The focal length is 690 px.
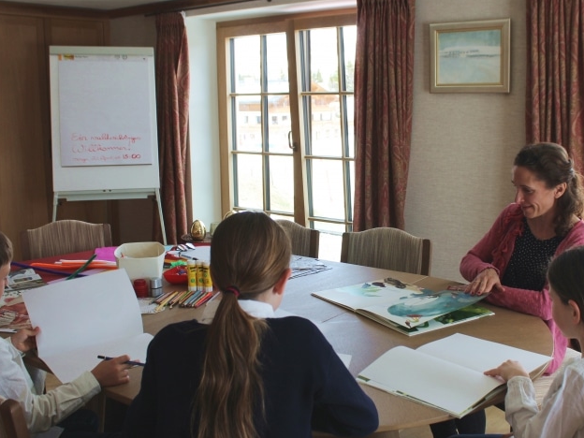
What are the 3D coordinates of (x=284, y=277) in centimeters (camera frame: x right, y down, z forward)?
(-1, 12, 136)

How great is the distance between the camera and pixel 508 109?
11.9 ft

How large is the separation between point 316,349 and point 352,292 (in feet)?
3.72

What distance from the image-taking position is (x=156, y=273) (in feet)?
7.94

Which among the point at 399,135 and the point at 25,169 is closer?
the point at 399,135

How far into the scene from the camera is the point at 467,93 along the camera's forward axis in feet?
12.4

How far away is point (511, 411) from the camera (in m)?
1.50

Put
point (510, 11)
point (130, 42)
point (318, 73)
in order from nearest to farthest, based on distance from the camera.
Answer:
point (510, 11) < point (318, 73) < point (130, 42)

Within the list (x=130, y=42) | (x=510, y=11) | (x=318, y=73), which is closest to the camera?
(x=510, y=11)

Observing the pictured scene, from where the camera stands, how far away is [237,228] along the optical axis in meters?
1.31

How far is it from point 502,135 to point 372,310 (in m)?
1.94

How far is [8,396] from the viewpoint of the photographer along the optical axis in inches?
62.9

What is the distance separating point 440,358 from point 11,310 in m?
1.38

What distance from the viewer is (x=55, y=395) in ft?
5.38

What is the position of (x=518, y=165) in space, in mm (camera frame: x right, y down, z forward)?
(787, -187, 2364)

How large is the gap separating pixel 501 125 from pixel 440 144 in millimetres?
378

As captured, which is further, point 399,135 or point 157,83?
point 157,83

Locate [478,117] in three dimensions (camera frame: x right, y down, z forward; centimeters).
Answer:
(103, -56, 376)

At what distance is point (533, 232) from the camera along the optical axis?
7.93 ft

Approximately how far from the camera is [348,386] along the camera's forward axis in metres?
1.31

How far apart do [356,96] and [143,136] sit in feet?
5.77

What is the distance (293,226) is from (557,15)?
1.64m

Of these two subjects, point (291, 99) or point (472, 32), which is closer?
point (472, 32)
